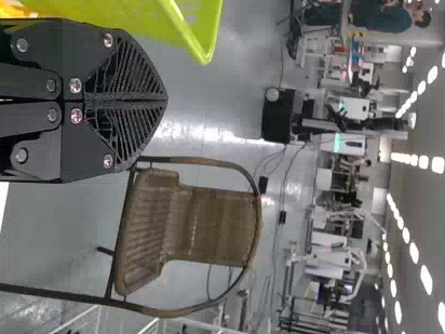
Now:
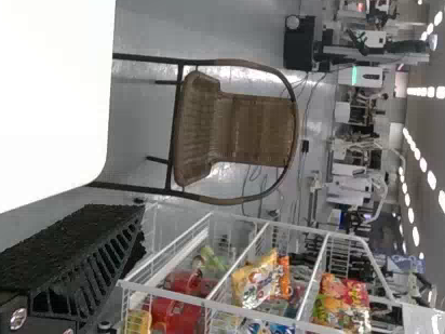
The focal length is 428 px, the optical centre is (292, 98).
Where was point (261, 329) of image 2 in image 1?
out of view
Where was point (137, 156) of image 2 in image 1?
[84, 247]
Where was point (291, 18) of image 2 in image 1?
[270, 91]
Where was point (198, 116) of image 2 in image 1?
[150, 214]
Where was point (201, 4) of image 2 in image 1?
[173, 83]
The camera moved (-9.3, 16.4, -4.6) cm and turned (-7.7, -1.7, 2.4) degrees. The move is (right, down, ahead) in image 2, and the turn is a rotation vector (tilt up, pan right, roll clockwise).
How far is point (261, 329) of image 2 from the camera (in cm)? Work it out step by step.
Match in image 1: out of view, so can't triangulate
Depth ≈ 137.3 cm
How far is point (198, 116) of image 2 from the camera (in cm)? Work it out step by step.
Match in image 1: (150, 214)
Lens distortion: small
Corrected for the turn = (150, 214) rotated by (7.7, 1.7, -2.4) degrees = (171, 159)
Disparity in y = 159 - 116 = 43 px
Pixels from centre = 159 - 98 = 61 px
Depth = (focal length * move down - pixels from centre * move ahead) / disparity = (428 * 16.4 - 61 * (-4.6)) / 43 = (7019.2 - (-280.6)) / 43 = 7299.8 / 43 = 169.8 cm
